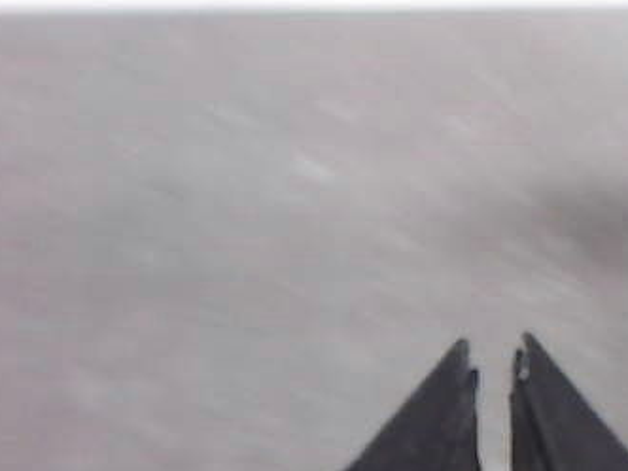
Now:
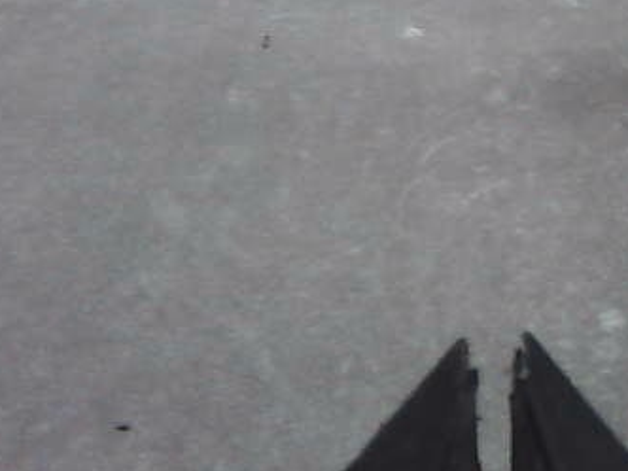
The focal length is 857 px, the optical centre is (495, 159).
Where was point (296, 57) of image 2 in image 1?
[203, 206]
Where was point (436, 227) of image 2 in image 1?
[345, 388]
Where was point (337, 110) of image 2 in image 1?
[246, 264]
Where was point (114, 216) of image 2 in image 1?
[33, 399]
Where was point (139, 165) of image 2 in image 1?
[53, 339]
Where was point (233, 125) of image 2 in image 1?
[145, 287]
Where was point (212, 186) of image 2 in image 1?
[128, 357]
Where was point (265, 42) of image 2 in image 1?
[172, 190]
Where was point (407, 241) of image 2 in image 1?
[319, 404]
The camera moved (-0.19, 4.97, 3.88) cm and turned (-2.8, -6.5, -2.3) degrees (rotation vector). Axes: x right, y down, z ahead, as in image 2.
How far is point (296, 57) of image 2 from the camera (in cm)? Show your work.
Match in image 1: (203, 206)
Lens distortion: small
Corrected for the turn = (203, 206) rotated by (2.8, 6.5, 2.3) degrees = (307, 154)
Parallax in y = 154 − 57 = 97 px
Pixels from centre = 154 − 159 = -5 px
Depth = (focal length × move down − pixels from centre × move ahead) ÷ parallax = (857 × 4.97 − (-5) × 3.88) ÷ 97 = (4259.29 − (-19.4)) ÷ 97 = 4278.69 ÷ 97 = 44.1 cm
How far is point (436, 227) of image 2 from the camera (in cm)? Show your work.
Match in image 1: (345, 388)
Lens distortion: small
Corrected for the turn = (345, 388) rotated by (2.8, 6.5, 2.3) degrees = (437, 337)
Parallax in y = 337 − 227 = 110 px
Pixels from centre = 337 − 159 = 178 px
Depth = (focal length × move down − pixels from centre × move ahead) ÷ parallax = (857 × 4.97 − 178 × 3.88) ÷ 110 = (4259.29 − 690.64) ÷ 110 = 3568.65 ÷ 110 = 32.4 cm
